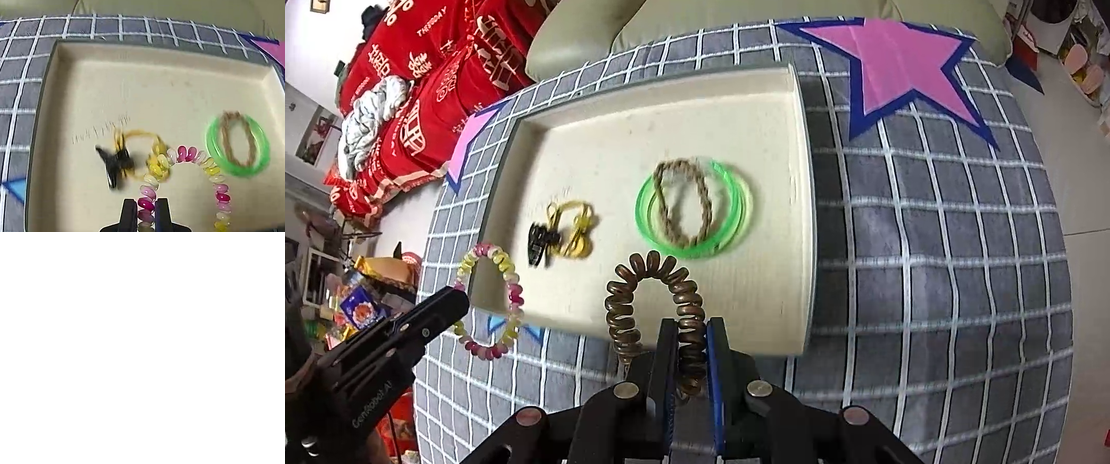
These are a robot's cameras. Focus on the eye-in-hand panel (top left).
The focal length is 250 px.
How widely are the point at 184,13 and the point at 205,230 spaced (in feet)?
1.672

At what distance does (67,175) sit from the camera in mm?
211

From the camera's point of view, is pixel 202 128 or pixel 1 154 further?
pixel 202 128

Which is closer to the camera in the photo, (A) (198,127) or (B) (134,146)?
(B) (134,146)

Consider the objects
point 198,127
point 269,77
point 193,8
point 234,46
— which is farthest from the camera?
point 193,8

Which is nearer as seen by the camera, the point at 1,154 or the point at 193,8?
the point at 1,154

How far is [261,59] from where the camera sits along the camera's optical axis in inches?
14.24

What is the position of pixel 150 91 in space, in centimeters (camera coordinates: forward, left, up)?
(27.8, -0.9, 2.8)

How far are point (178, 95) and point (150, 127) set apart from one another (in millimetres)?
58

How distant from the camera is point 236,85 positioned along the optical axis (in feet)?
1.028

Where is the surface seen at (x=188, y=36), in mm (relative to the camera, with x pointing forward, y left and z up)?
(354, -69, 121)

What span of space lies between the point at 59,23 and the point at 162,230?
0.329 metres

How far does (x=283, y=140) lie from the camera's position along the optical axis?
0.910ft

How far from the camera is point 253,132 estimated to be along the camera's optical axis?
0.874 ft

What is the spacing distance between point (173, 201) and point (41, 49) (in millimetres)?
245

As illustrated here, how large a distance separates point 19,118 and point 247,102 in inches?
10.80

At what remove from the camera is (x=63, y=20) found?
1.099 feet

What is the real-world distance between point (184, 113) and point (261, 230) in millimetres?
152

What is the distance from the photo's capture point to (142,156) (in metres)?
0.233

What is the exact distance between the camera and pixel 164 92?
280mm

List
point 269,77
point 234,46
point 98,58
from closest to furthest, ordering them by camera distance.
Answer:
point 98,58 < point 269,77 < point 234,46

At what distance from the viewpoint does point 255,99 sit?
30.7 centimetres

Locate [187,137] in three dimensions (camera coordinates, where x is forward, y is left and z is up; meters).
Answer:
(0.253, -0.047, -0.022)
